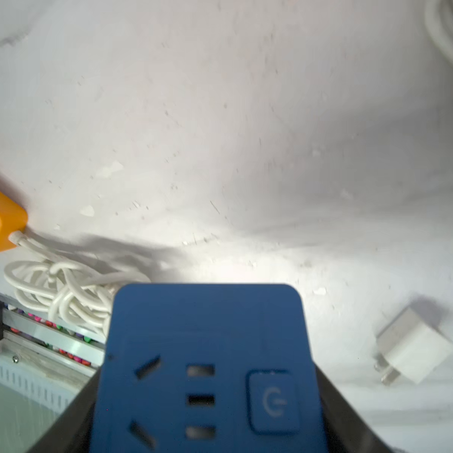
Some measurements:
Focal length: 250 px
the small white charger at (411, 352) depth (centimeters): 17
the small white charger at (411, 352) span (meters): 0.05
